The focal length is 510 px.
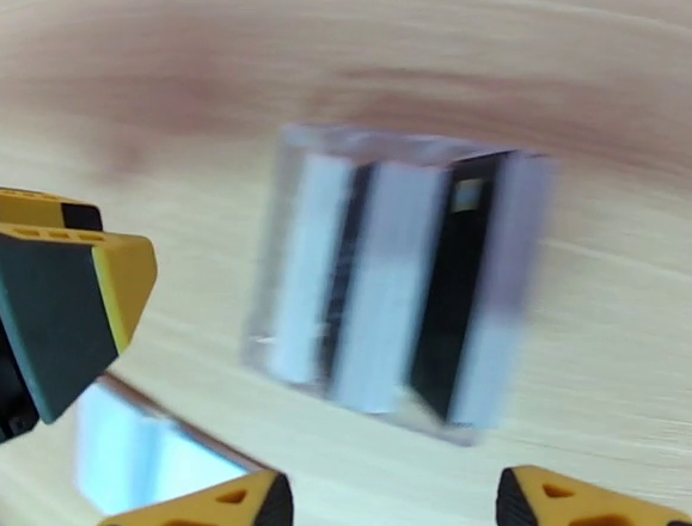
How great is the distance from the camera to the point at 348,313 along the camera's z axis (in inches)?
7.03

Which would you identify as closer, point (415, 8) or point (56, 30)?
point (415, 8)

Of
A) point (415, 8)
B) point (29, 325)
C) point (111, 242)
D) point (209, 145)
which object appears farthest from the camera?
point (209, 145)

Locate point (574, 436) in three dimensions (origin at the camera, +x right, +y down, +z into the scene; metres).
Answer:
(0.105, 0.083, 0.208)

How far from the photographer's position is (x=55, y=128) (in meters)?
0.300

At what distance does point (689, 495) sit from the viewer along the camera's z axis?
0.188 meters

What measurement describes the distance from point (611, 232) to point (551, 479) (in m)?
0.157

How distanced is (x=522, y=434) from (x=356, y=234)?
0.411 ft

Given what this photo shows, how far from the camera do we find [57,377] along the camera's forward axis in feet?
0.424

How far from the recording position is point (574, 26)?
0.204 meters

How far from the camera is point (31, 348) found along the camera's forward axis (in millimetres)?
121

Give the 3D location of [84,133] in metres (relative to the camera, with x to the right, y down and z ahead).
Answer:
(-0.176, -0.083, 0.291)

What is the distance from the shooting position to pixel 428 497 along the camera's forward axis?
0.749 ft

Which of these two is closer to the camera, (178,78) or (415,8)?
(415,8)

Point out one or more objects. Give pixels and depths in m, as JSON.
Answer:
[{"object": "holder", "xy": [133, 453], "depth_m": 0.279}]

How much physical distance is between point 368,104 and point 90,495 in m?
0.323

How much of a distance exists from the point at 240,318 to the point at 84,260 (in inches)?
5.13

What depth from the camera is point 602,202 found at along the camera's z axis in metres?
0.203
